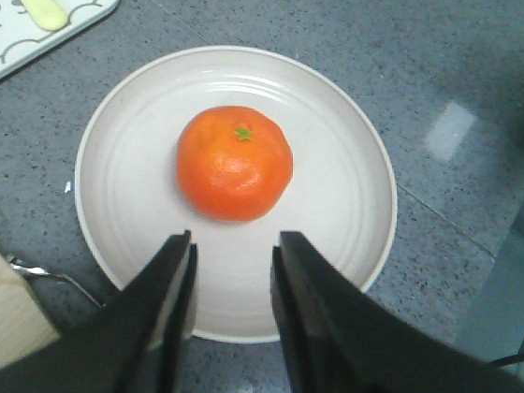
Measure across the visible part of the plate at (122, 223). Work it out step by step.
Actual size: about 19.7 cm
Opposite edges: (100, 266), (364, 115)
Apparent size = sqrt((364 - 100)^2 + (266 - 115)^2) = 304 px
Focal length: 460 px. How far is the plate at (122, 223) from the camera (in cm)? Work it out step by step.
Distance = focal length * actual size / apparent size = 460 * 19.7 / 304 = 29.8 cm
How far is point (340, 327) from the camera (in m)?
0.07
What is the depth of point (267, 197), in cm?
26.2
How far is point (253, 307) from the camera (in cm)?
27.3
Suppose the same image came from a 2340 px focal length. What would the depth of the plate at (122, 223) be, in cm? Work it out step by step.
Distance = focal length * actual size / apparent size = 2340 * 19.7 / 304 = 151.6 cm
